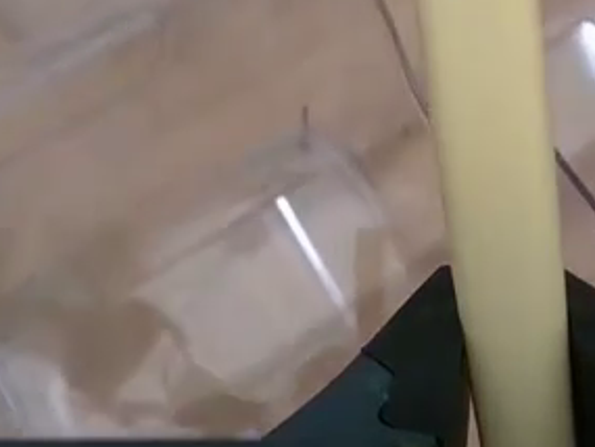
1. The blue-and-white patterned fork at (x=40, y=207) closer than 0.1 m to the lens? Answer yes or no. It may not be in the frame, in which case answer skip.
skip
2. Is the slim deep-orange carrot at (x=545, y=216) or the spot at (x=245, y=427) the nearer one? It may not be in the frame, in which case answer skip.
skip
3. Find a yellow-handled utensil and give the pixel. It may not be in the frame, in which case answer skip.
(x=491, y=149)
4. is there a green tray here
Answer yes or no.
no
